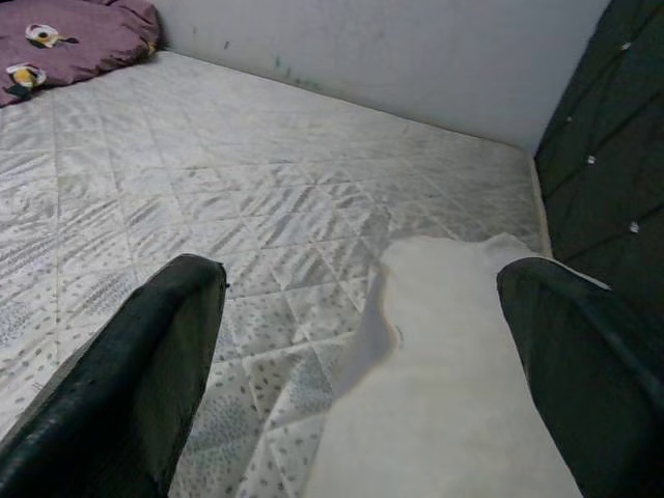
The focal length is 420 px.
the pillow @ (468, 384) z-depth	35.1 cm
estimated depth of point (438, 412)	33.8 cm
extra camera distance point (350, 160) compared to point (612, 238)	39.6 cm
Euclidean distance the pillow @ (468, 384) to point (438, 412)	3.6 cm
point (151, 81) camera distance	121.9 cm
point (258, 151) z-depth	97.9 cm
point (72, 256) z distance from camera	62.4 cm
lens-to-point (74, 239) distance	65.5 cm
